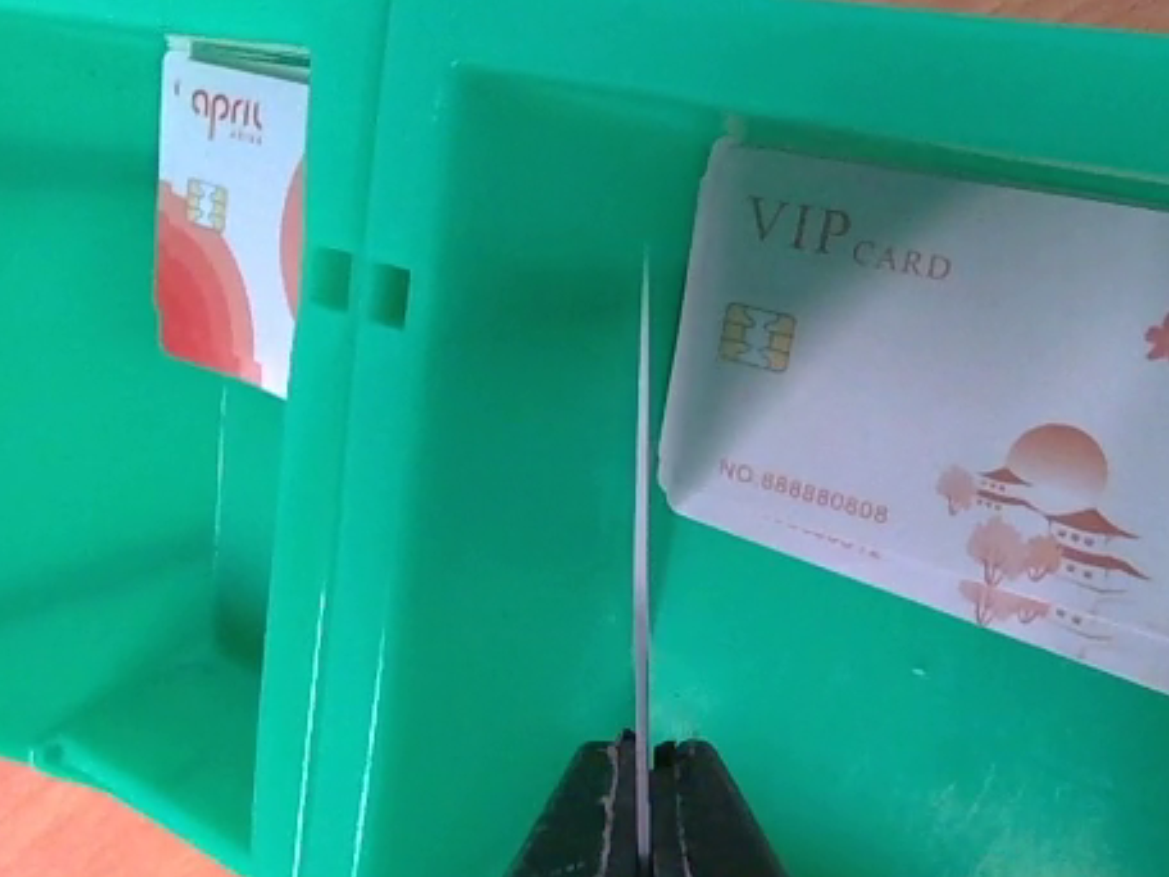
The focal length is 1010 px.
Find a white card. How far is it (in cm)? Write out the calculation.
Pixel: (1042, 416)
Edges: (928, 604), (1063, 198)
Size in the image = √((1063 − 928)² + (604 − 198)²) = 428 px
Physical size ≈ 5.9 cm
Depth = focal length × physical size ÷ size in the image = 1010 × 5.9 ÷ 428 = 13.9 cm
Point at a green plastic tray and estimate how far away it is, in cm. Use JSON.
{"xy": [319, 624], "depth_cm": 12.4}
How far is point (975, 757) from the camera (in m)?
0.167
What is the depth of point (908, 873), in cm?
17.7
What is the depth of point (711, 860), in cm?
6.9
